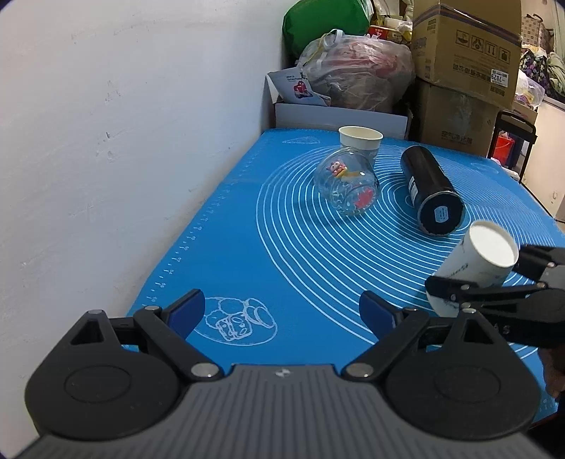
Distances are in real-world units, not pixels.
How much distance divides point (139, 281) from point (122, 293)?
0.100 feet

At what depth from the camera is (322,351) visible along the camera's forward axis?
193 mm

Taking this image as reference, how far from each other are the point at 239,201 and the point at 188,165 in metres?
0.090

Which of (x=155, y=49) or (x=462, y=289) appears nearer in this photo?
(x=462, y=289)

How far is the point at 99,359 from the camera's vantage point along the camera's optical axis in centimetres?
5.4

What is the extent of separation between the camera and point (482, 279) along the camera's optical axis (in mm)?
163

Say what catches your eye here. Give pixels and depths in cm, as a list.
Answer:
- blue mat [247,247]: 29.4 cm

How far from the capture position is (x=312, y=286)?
9.77 inches

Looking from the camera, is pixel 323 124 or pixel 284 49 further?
pixel 284 49

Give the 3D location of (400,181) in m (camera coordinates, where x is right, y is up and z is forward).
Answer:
(0.207, 0.090, 0.430)

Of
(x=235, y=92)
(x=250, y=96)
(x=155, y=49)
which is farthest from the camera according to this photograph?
(x=250, y=96)

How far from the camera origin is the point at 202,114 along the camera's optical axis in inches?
14.00

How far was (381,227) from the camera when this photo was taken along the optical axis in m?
0.322

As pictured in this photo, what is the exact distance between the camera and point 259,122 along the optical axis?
24.59 inches

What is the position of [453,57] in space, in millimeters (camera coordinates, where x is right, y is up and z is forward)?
(417, 431, 437)

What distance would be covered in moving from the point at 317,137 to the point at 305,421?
2.061ft

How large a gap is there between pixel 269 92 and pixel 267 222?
1.665 feet

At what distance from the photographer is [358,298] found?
0.234 metres
